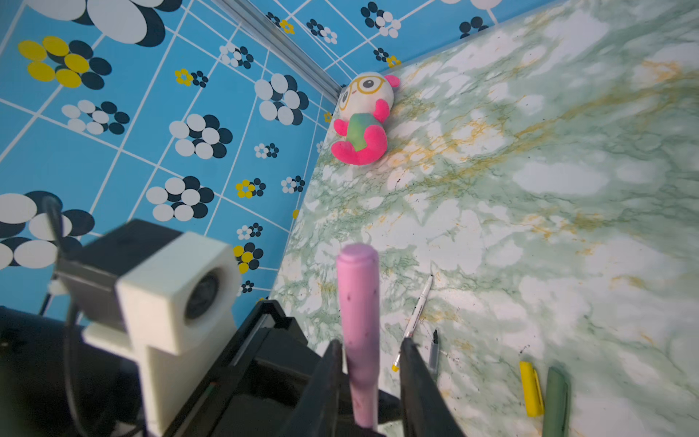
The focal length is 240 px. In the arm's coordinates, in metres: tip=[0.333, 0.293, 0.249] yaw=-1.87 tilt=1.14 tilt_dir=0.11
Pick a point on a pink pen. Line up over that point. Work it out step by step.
Pink pen: pixel (358, 258)
Where the gripper would land: (516, 354)
Gap right in the picture: about 0.028 m, ignoring height (the point only appears left of the landing spot because of the viewpoint)
Gap up in the picture: about 0.019 m
Picture right, in the arm's axes = (cos(yaw), sin(yaw)) = (cos(-1.87), sin(-1.87)) = (-0.295, -0.956)
Picture up, in the arm's axes = (-sin(yaw), cos(yaw)) = (0.956, -0.295)
Move = gap right * picture right + gap up * picture up = 0.028 * (-0.295, -0.956) + 0.019 * (0.956, -0.295) = (0.010, -0.032) m
Target = tip + move = (0.333, 0.293) + (0.010, -0.032) = (0.343, 0.261) m
Distance to move = sqrt(0.010^2 + (-0.032)^2) = 0.034 m
Lined up before the move (within 0.02 m)? 0.034 >= 0.02, so no
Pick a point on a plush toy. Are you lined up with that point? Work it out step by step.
Plush toy: pixel (365, 105)
Where the gripper would land: (516, 354)
Gap right in the picture: about -0.137 m
Gap up in the picture: about 0.398 m
Picture right, in the arm's axes = (cos(yaw), sin(yaw)) = (cos(-1.87), sin(-1.87)) = (-0.295, -0.956)
Picture up, in the arm's axes = (-sin(yaw), cos(yaw)) = (0.956, -0.295)
Move = gap right * picture right + gap up * picture up = -0.137 * (-0.295, -0.956) + 0.398 * (0.956, -0.295) = (0.421, 0.014) m
Target = tip + move = (0.333, 0.293) + (0.421, 0.014) = (0.754, 0.307) m
Distance to move = sqrt(0.421^2 + 0.014^2) = 0.421 m
Lined up (within 0.02 m)? 0.421 >= 0.02, so no
